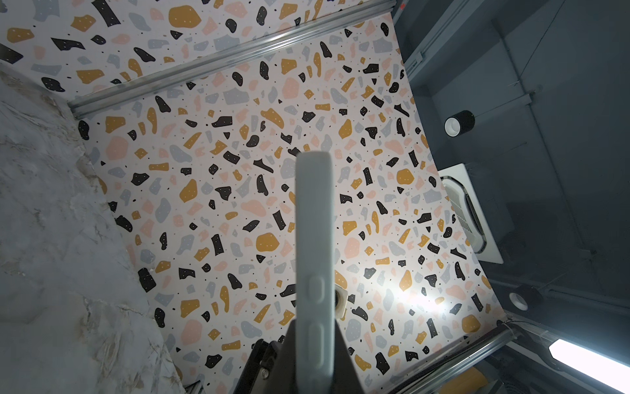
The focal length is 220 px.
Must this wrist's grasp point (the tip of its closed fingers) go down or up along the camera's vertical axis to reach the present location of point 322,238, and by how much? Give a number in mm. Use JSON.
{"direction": "up", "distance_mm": 42}

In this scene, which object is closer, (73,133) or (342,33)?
(73,133)

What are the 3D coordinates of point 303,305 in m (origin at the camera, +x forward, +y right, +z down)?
(0.062, -0.002, 0.026)

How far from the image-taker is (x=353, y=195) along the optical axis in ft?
2.343

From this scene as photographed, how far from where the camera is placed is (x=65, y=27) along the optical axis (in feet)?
1.341

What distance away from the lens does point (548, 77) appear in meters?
1.872

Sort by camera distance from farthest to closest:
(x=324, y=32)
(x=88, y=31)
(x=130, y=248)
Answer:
1. (x=324, y=32)
2. (x=130, y=248)
3. (x=88, y=31)

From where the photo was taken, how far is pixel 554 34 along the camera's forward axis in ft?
5.732

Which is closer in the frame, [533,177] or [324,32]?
[324,32]

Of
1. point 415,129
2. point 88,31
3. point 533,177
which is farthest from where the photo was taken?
point 533,177

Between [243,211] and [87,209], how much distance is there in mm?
326

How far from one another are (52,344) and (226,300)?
0.347 m

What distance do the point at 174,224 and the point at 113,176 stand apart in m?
0.196

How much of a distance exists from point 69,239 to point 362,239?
0.677 m

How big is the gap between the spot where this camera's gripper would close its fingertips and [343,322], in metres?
0.657

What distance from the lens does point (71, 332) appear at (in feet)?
1.097

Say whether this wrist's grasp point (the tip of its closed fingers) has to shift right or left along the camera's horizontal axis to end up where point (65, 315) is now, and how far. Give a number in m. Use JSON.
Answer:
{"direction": "left", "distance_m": 0.376}

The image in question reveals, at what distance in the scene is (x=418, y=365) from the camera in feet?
2.293

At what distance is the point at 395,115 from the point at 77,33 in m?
0.801

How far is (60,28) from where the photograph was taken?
40.9 centimetres

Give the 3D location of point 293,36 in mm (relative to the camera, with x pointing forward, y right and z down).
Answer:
(644, -53, -461)

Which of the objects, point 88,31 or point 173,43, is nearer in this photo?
point 88,31

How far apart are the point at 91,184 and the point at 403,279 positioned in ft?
2.855

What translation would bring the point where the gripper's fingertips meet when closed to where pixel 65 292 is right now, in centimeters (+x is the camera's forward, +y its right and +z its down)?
(25.4, -39.0, 7.9)

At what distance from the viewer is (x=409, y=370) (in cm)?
69.4

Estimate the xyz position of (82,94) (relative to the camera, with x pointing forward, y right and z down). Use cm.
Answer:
(54.6, -56.6, -25.8)

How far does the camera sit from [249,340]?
0.624 metres
